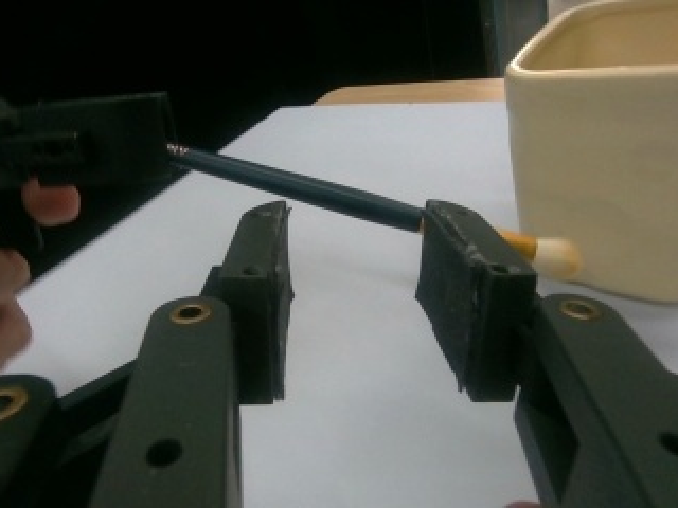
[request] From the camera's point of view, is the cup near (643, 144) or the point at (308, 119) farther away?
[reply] point at (308, 119)
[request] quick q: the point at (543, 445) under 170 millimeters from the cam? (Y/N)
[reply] Y
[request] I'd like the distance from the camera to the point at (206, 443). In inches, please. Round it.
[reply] 2
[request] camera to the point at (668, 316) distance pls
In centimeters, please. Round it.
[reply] 21
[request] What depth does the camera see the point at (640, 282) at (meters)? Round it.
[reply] 0.20
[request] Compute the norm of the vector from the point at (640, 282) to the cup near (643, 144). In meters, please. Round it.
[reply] 0.07
